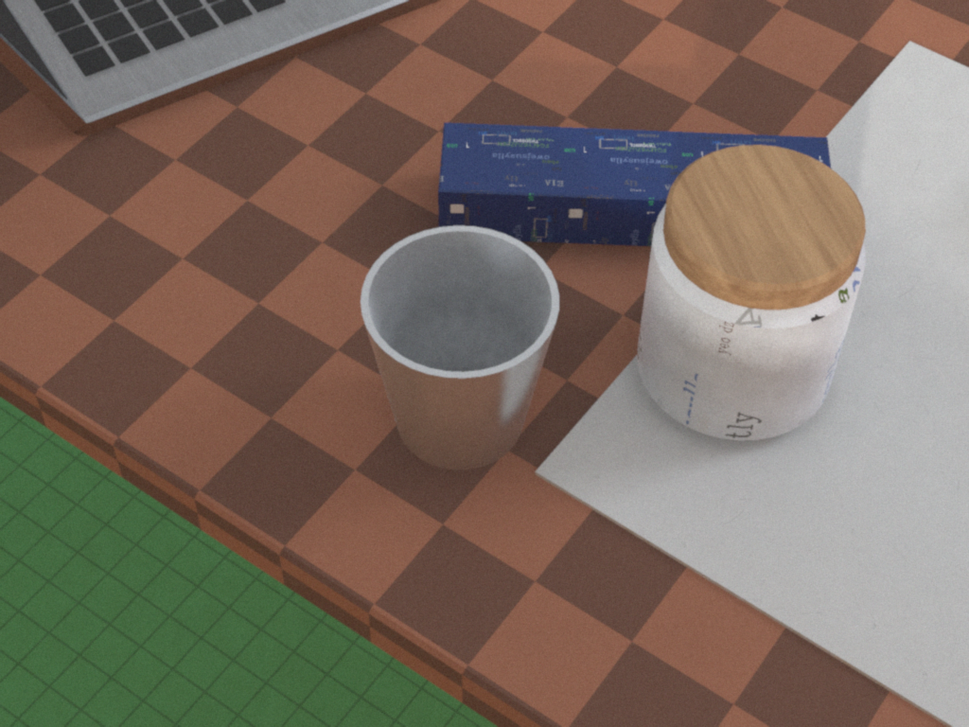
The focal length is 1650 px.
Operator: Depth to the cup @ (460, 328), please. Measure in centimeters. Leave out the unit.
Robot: 70.2
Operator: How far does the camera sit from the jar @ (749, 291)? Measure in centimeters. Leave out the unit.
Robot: 62.1
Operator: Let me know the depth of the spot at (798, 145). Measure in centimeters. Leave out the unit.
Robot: 76.1
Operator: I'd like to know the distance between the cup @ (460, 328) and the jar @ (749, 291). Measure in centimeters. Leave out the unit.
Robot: 13.7
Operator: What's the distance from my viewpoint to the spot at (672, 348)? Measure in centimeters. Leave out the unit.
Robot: 66.7
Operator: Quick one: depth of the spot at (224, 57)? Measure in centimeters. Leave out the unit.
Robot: 82.6
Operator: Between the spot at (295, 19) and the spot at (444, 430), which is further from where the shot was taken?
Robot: spot at (295, 19)
